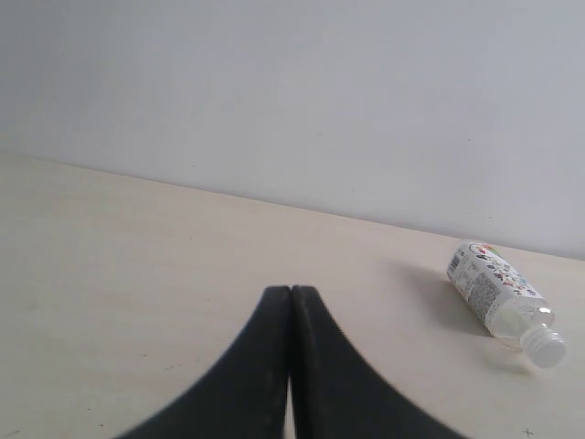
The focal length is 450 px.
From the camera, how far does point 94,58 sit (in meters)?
0.607

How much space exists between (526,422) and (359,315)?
175mm

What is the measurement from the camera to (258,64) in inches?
24.49

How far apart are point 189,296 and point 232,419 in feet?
1.333

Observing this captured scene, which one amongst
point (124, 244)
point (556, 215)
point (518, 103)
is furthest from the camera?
point (556, 215)

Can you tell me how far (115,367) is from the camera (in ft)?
1.157

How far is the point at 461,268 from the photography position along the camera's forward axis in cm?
56.9

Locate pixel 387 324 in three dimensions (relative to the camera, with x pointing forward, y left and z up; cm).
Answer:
(48.8, -10.4, -13.5)

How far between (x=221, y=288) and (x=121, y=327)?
11.2 cm

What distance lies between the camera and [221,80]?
62.9cm

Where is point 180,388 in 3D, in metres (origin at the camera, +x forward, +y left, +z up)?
(0.349, 0.085, -0.145)

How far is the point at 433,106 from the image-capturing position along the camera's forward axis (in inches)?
26.20

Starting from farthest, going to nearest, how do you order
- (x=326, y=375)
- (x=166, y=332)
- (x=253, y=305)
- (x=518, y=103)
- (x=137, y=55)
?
(x=518, y=103) > (x=137, y=55) > (x=253, y=305) > (x=166, y=332) > (x=326, y=375)

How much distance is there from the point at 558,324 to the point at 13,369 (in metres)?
0.593

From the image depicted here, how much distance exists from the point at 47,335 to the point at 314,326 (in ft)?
1.146

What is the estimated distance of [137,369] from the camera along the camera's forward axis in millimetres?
356

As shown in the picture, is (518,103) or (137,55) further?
(518,103)

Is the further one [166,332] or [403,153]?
[403,153]

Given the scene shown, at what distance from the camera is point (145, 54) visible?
1.995 ft

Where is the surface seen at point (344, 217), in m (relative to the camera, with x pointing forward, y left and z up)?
(0.721, -0.086, -0.029)

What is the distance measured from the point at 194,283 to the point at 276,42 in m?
0.340

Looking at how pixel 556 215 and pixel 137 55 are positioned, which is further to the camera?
pixel 556 215

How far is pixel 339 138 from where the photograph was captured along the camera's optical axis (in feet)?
2.231
